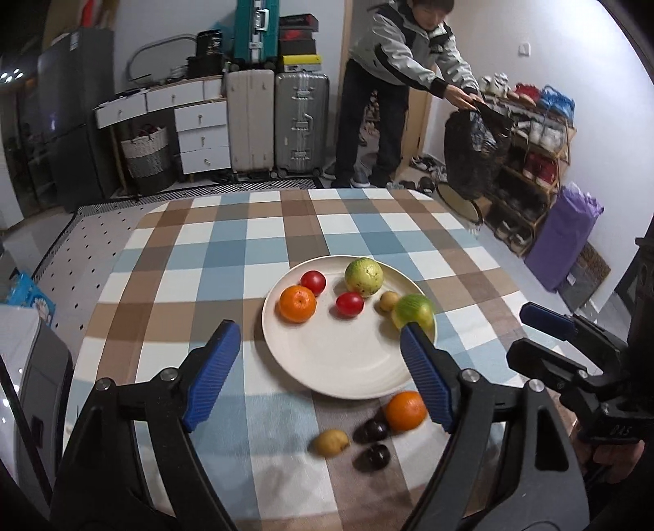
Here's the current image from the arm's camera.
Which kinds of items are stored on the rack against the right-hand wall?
Shoes

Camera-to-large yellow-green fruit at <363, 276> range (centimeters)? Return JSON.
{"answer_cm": 32.3}

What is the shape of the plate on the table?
Round

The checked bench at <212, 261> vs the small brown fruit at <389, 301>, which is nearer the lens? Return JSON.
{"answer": "small brown fruit"}

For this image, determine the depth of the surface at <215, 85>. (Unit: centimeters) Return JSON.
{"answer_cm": 132.3}

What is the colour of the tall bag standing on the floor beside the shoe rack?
Purple

